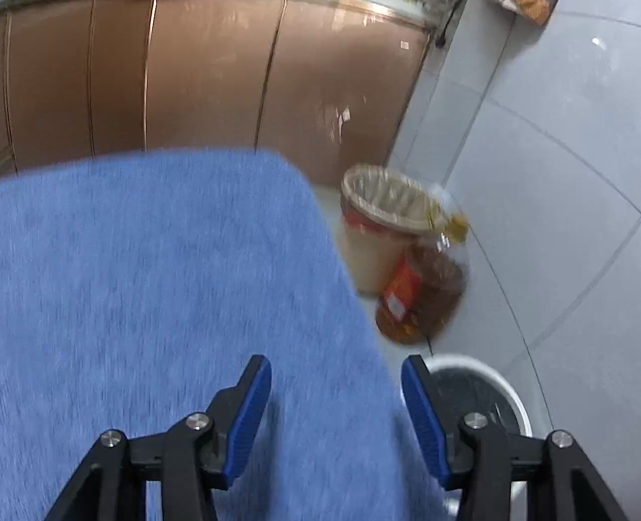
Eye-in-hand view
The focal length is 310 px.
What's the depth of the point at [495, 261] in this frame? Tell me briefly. Maybe 22.6 inches.
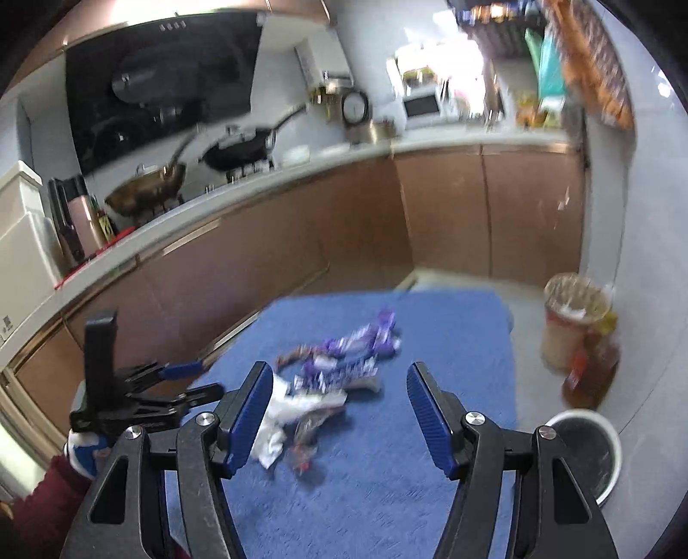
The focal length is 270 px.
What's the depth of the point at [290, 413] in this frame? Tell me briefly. Maybe 13.0 inches.
